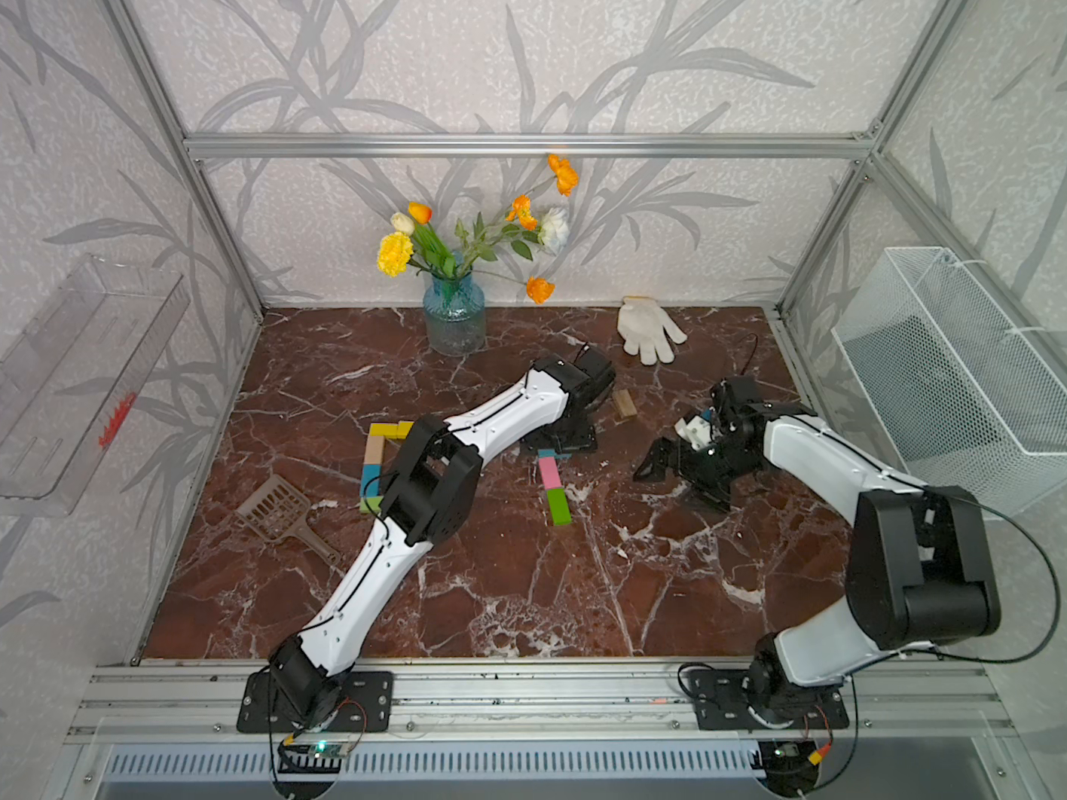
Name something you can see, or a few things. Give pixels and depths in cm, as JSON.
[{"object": "blue glass vase", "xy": [457, 301], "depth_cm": 110.8}, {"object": "brown wooden block", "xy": [625, 407], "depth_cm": 105.1}, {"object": "white work glove", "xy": [645, 330], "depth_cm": 118.6}, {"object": "artificial flower bouquet", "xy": [418, 242], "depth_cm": 101.6}]
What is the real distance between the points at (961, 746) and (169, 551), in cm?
120.2
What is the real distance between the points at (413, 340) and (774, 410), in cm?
72.3
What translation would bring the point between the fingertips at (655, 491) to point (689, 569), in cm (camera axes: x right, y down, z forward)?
4.8, 11.8, -1.7
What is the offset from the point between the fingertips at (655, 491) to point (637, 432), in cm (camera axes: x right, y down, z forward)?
0.6, -7.4, 14.1
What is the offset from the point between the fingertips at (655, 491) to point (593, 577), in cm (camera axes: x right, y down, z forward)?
-10.5, 12.7, -2.7
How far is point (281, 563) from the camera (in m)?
0.88
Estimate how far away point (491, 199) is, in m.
1.07
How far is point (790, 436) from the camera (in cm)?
62.2
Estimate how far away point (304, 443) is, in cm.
101.7
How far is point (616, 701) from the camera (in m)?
0.76
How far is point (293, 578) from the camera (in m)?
0.86
